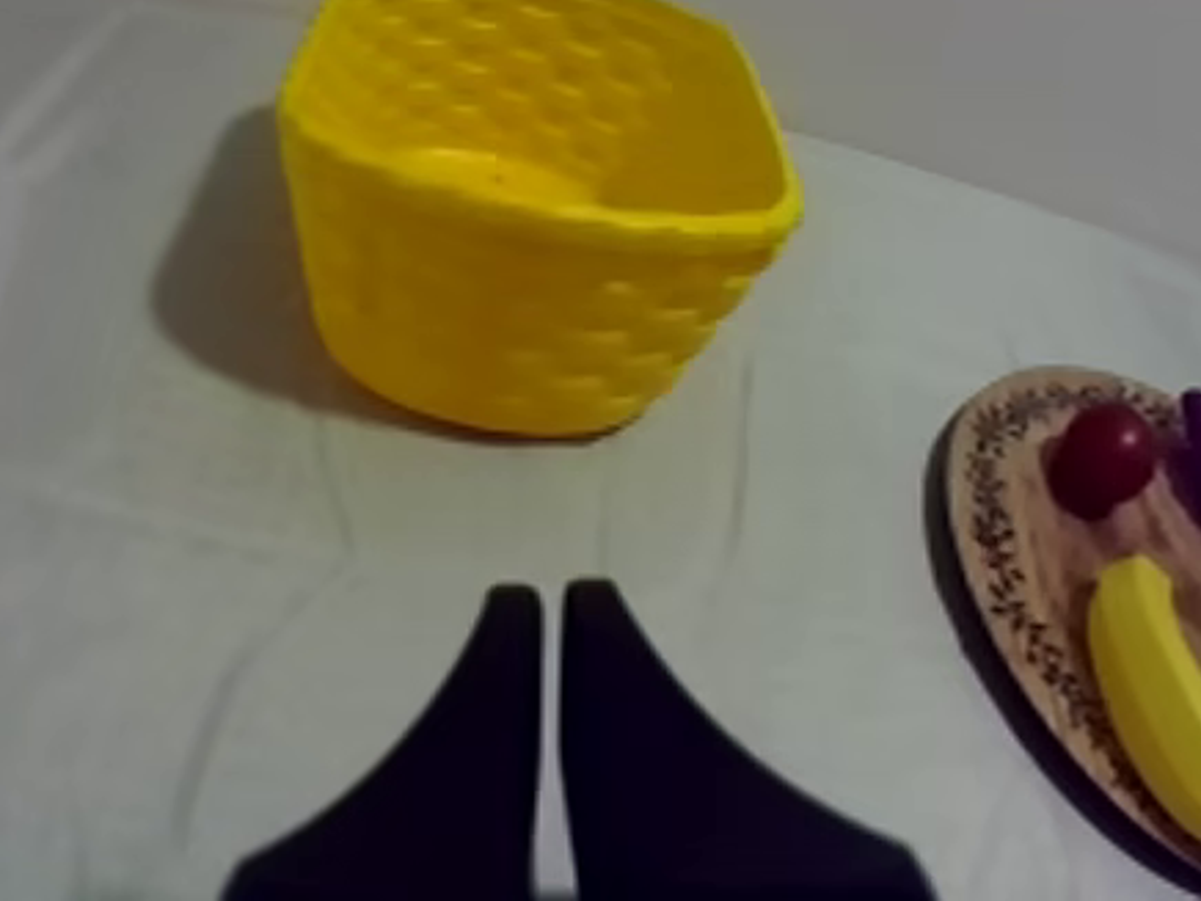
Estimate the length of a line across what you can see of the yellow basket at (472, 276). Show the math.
True size ≈ 17.1 cm
Edge pixels: (278, 113), (751, 280)
Apparent size = sqrt((751 - 278)^2 + (280 - 113)^2) = 502 px
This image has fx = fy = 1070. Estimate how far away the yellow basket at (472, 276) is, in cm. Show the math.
Depth = focal length * true size / apparent size = 1070 * 17.1 / 502 = 36.4 cm
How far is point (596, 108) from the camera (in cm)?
54.2
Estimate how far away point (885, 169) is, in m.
0.701
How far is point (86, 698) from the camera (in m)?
0.285
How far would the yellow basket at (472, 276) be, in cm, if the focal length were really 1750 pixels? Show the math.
Depth = focal length * true size / apparent size = 1750 * 17.1 / 502 = 59.6 cm
